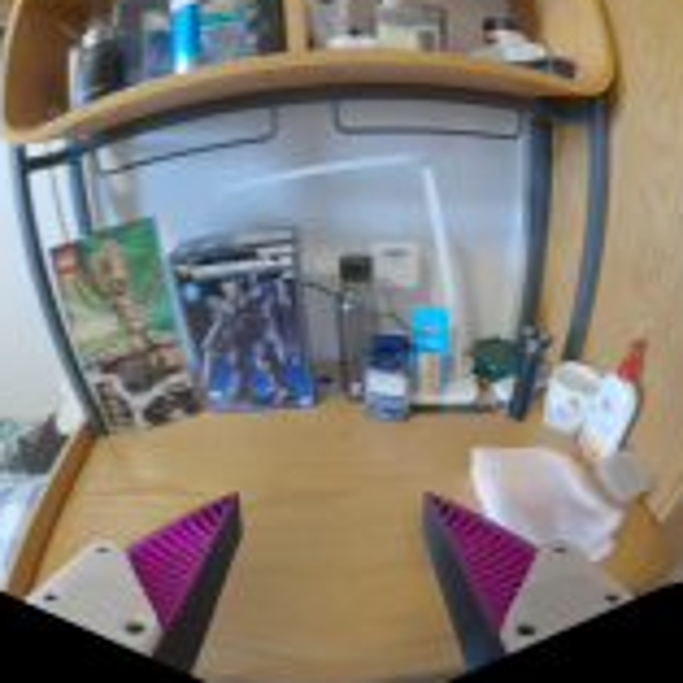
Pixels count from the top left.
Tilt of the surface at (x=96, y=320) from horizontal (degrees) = 85
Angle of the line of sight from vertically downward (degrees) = 60
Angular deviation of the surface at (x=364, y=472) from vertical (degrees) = 90
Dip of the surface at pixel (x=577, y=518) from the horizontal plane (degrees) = 19
